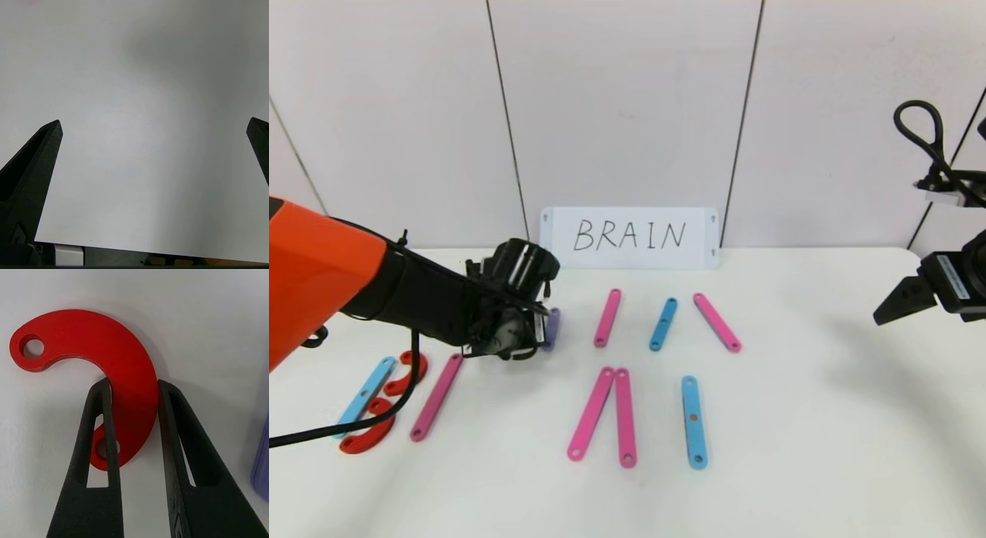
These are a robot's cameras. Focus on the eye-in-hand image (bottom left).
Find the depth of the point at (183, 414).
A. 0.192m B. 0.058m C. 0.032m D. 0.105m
D.
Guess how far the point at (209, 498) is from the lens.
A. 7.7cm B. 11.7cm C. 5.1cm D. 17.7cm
A.
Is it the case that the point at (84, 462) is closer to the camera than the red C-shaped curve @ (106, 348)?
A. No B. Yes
B.
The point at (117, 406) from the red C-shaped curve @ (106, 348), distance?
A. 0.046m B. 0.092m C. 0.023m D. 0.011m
C.
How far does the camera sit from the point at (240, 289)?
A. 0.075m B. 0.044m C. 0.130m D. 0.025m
C.
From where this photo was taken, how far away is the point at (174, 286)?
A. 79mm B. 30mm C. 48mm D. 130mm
D.
